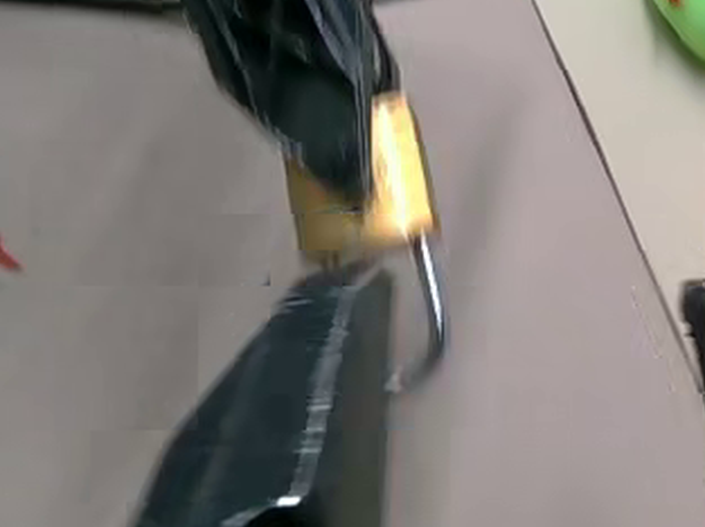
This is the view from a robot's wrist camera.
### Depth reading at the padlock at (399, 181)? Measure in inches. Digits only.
5.4

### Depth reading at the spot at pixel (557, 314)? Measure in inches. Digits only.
11.7

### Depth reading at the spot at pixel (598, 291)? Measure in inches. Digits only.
12.0

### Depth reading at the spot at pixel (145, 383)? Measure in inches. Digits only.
10.0

